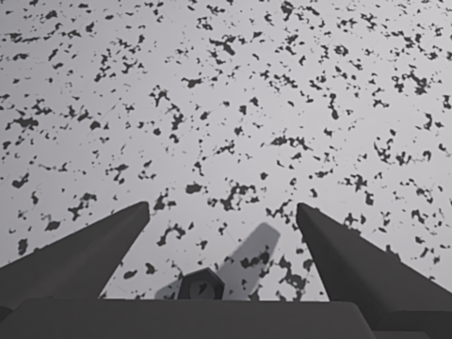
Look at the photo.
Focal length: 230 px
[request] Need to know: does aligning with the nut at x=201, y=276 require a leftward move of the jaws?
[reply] yes
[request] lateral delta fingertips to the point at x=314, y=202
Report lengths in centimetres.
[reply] 6.5 cm to the right
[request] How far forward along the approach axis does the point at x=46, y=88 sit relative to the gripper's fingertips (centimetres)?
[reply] 5.7 cm
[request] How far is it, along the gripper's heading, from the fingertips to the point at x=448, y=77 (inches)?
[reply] 3.2 in
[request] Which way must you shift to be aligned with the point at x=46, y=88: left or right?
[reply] left
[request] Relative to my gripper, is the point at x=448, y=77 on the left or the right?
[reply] right
